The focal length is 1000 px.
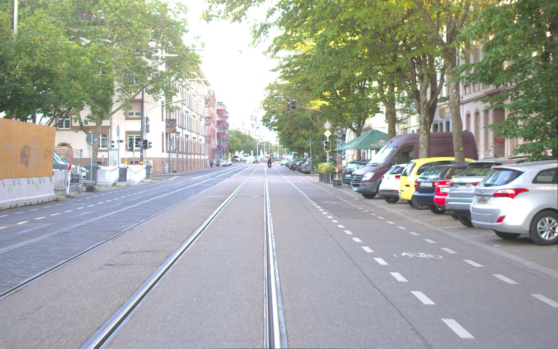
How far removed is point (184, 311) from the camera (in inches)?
397

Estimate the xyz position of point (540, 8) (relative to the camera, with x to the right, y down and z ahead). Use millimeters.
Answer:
(5205, -3187, 19703)

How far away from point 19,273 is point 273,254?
4478mm

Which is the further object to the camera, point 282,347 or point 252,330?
point 252,330

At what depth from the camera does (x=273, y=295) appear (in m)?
11.3

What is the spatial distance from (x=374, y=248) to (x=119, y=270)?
17.4ft

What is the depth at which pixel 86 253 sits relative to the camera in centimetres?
1656

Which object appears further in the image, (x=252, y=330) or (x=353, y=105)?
(x=353, y=105)

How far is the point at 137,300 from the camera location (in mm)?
10699

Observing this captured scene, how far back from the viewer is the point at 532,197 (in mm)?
17614

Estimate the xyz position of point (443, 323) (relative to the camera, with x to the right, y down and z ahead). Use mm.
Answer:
(1587, 1450, 9516)

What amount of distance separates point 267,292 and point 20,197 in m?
24.0

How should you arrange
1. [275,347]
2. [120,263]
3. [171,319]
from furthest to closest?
[120,263]
[171,319]
[275,347]

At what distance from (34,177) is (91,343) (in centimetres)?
2866

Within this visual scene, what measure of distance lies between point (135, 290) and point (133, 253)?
488 centimetres

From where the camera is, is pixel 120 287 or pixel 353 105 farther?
pixel 353 105

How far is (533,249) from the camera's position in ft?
57.6

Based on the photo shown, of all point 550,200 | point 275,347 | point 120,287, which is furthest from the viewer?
point 550,200

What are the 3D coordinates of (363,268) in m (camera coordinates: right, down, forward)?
(1.25, 1.40, 14.34)

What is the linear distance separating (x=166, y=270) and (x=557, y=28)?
10.7 meters

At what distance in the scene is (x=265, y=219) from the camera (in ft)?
83.7

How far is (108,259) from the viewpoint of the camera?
50.5 feet

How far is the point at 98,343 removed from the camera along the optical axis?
8.22 m
